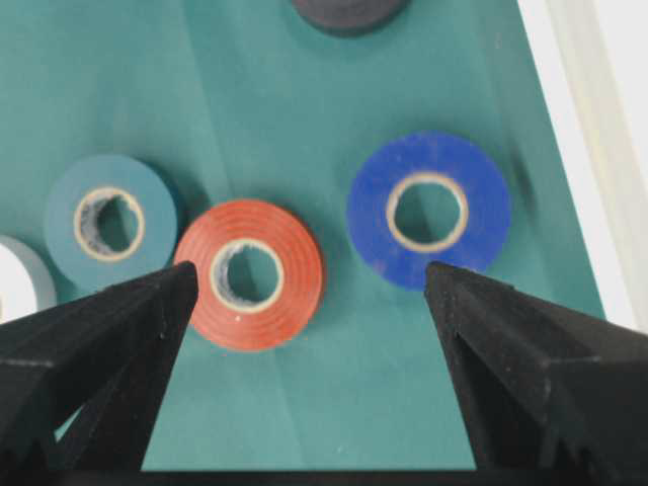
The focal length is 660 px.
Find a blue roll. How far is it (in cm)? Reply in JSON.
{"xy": [428, 157], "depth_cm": 29.7}
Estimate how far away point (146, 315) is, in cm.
12.2
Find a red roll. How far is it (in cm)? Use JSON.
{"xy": [239, 324], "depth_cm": 31.7}
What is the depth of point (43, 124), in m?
0.342
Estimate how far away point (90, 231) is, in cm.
33.3
